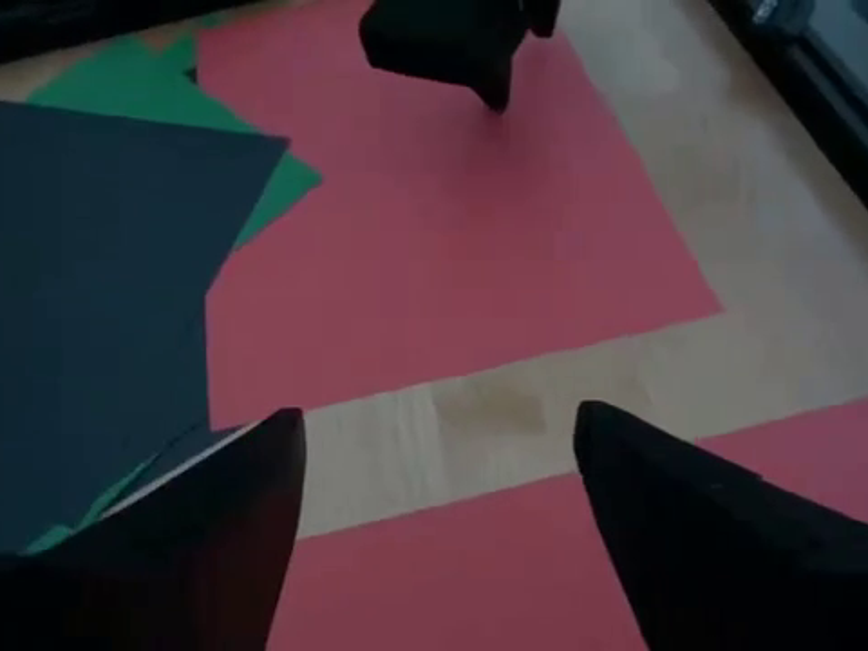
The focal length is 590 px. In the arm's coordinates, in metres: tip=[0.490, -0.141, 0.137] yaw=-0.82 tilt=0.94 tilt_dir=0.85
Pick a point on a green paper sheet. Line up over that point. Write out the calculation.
Green paper sheet: at (132, 84)
Where the gripper would land: (452, 565)
Error right in the image ≈ -0.195 m
Error up in the image ≈ 0.308 m
Image right, in the arm's axes = (cos(yaw), sin(yaw)) = (cos(-0.82), sin(-0.82)) = (0.682, -0.731)
Image up, in the arm's axes = (-sin(yaw), cos(yaw)) = (0.731, 0.682)
Move = error right * image right + error up * image up = -0.195 * (0.682, -0.731) + 0.308 * (0.731, 0.682) = (0.092, 0.353) m
New position = tip + move = (0.490, -0.141) + (0.092, 0.353) = (0.582, 0.212) m
Length of the move = sqrt(0.092^2 + 0.353^2) = 0.365 m
Already lined up (within 0.02 m)? 0.365 >= 0.02, so no
